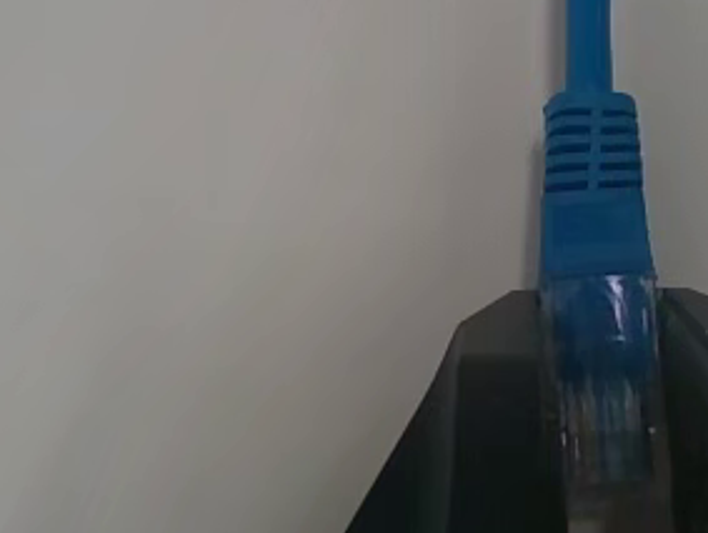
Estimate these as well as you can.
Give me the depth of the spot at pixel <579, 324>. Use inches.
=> 3.6
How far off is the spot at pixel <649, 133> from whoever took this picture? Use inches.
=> 4.1
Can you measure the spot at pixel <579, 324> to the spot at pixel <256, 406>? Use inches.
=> 1.3
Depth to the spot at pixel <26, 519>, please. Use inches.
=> 4.0
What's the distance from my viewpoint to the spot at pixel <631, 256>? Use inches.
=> 3.6
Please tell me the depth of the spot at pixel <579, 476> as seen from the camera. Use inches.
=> 3.5
